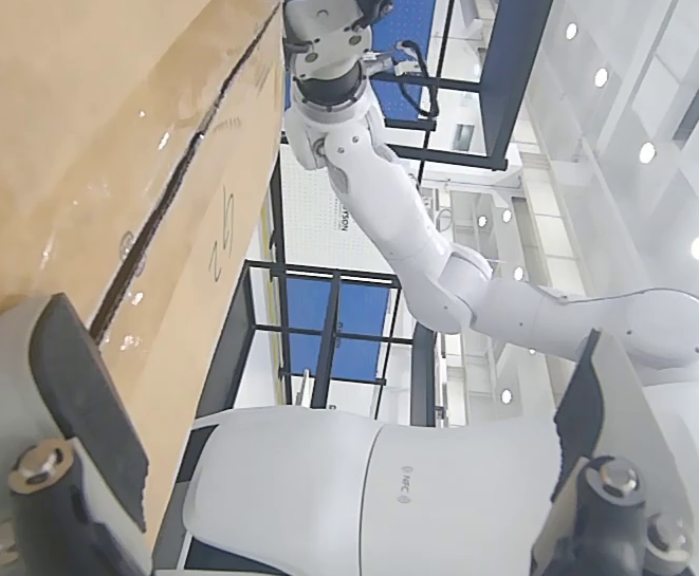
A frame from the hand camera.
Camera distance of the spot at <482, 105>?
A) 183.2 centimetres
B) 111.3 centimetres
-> B
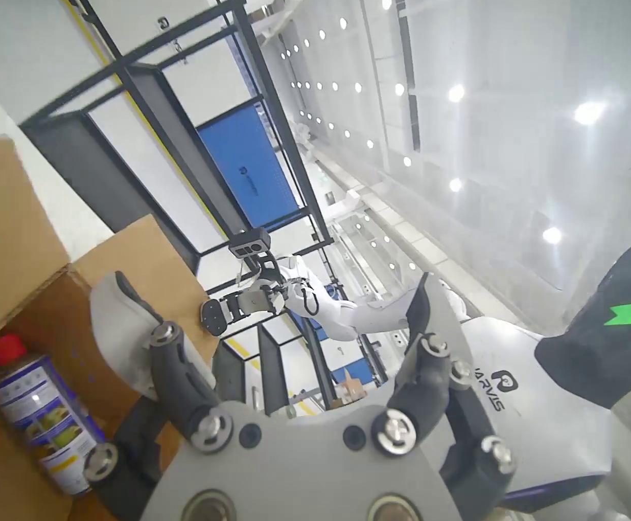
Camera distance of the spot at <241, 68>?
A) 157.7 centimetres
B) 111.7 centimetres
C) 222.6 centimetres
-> C
